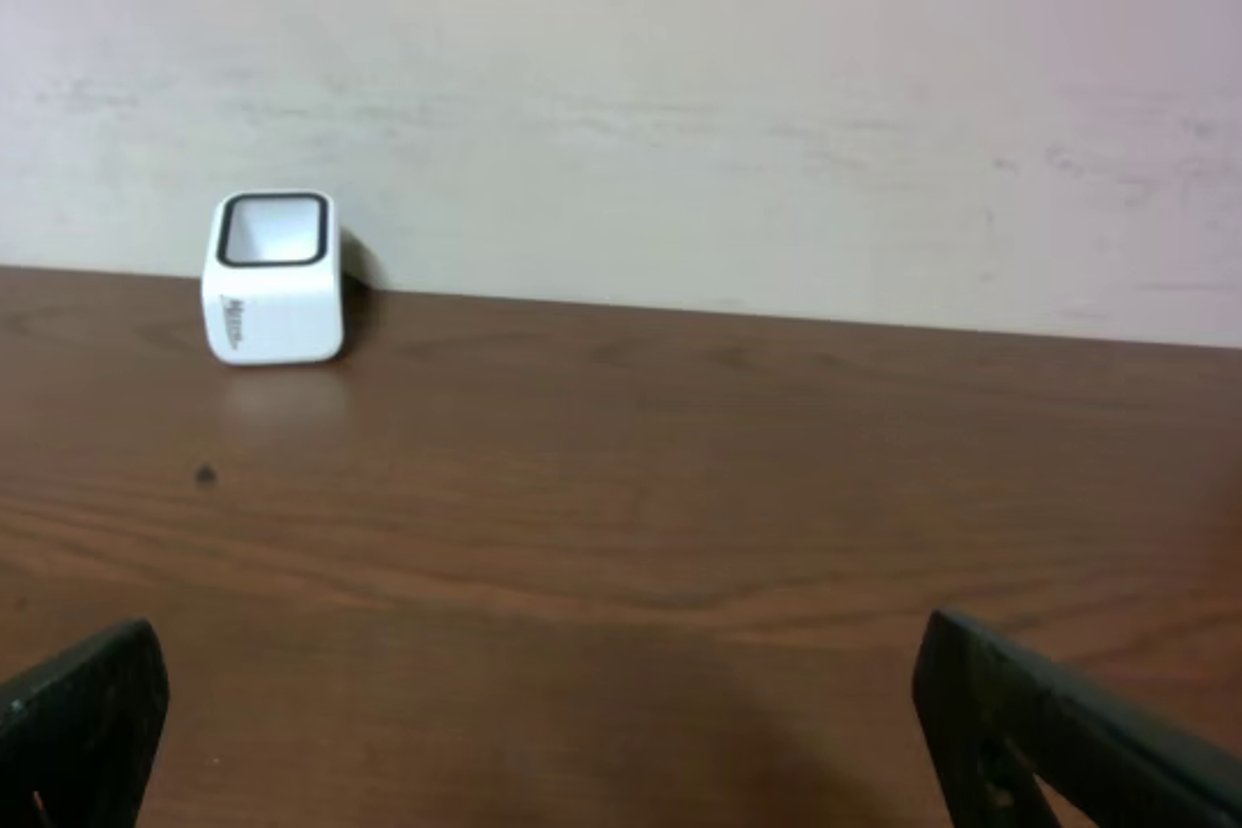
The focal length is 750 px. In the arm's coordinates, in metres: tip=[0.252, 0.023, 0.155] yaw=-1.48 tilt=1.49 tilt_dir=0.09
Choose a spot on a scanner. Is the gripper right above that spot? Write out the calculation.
Scanner: pixel (277, 277)
Going straight down, the gripper lands: below the image
Offset right in the image: about -0.161 m
Offset up in the image: about 0.391 m
Image right, in the arm's axes = (cos(yaw), sin(yaw)) = (cos(-1.48), sin(-1.48)) = (0.091, -0.996)
Image up, in the arm's axes = (-sin(yaw), cos(yaw)) = (0.996, 0.091)
Move = offset right * image right + offset up * image up = -0.161 * (0.091, -0.996) + 0.391 * (0.996, 0.091) = (0.375, 0.196) m
Target = tip + move = (0.252, 0.023) + (0.375, 0.196) = (0.627, 0.219) m
Length of the move = sqrt(0.375^2 + 0.196^2) = 0.423 m
Lined up (within 0.02 m)? 0.423 >= 0.02, so no
